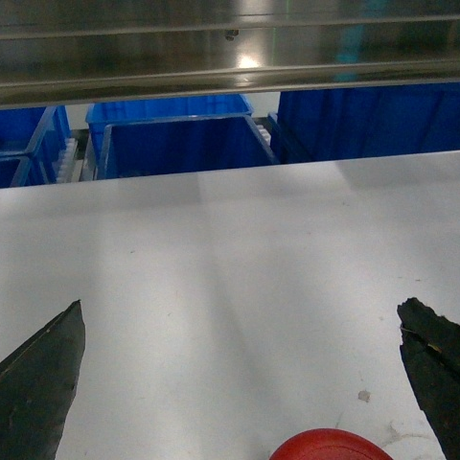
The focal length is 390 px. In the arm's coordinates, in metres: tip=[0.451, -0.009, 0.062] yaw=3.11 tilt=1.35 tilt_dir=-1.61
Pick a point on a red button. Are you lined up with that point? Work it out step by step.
Red button: pixel (325, 443)
Where the gripper would land if it went straight down: (225, 454)
Gap right in the picture ≈ 0.040 m
Gap up in the picture ≈ -0.001 m
Picture right, in the arm's axes = (cos(yaw), sin(yaw)) = (cos(3.11), sin(3.11)) = (-1.000, 0.032)
Picture up, in the arm's axes = (-sin(yaw), cos(yaw)) = (-0.032, -1.000)
Move = gap right * picture right + gap up * picture up = 0.040 * (-1.000, 0.032) + (-0.001) * (-0.032, -1.000) = (-0.040, 0.002) m
New position = tip + move = (0.451, -0.009) + (-0.040, 0.002) = (0.411, -0.007) m
Length of the move = sqrt((-0.040)^2 + 0.002^2) = 0.040 m
Lined up (within 0.02 m)? 0.040 >= 0.02, so no
